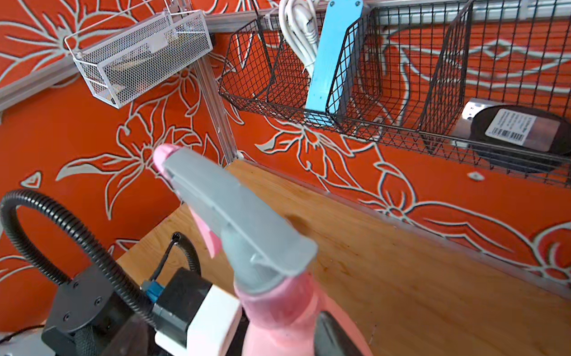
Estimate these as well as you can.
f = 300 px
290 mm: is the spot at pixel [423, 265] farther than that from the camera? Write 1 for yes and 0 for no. 1
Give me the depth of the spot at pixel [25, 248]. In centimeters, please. 19.5
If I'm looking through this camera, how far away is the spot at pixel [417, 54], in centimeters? 47.1
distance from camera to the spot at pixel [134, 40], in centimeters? 62.3
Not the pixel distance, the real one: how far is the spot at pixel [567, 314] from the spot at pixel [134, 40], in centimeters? 86.4
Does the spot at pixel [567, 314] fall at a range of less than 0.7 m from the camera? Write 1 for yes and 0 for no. 1
